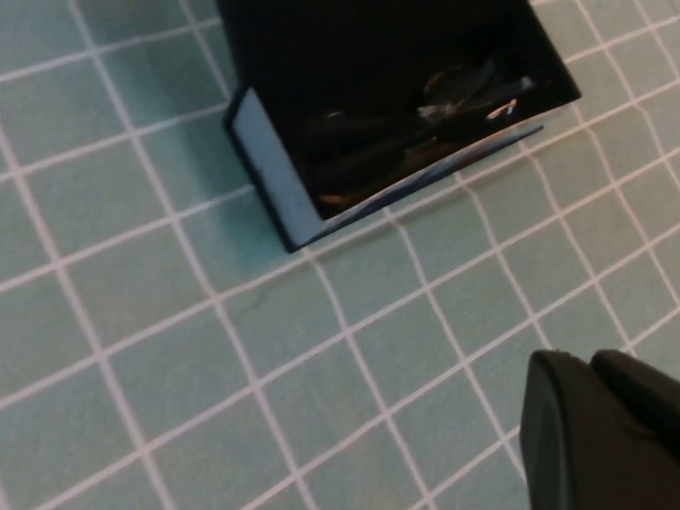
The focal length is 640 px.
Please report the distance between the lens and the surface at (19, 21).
0.275 m
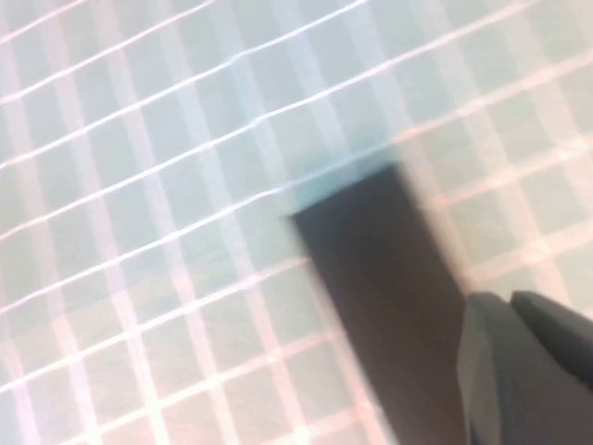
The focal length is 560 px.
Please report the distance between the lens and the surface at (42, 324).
0.375 m
